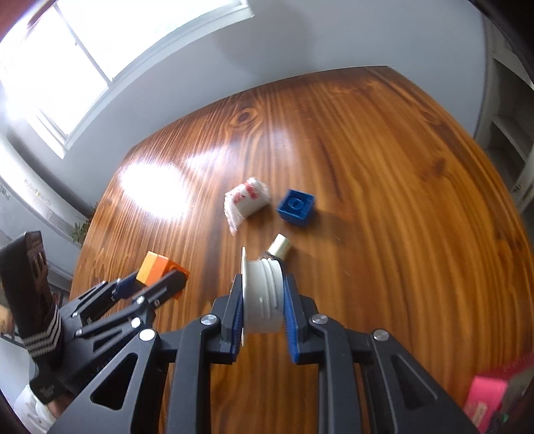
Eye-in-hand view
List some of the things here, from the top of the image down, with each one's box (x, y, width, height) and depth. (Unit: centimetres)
- white wrapped candy: [224, 177, 47, 58]; 23.7 cm
- blue toy brick: [277, 189, 38, 37]; 22.0 cm
- small metallic cylinder: [259, 234, 32, 27]; 20.7 cm

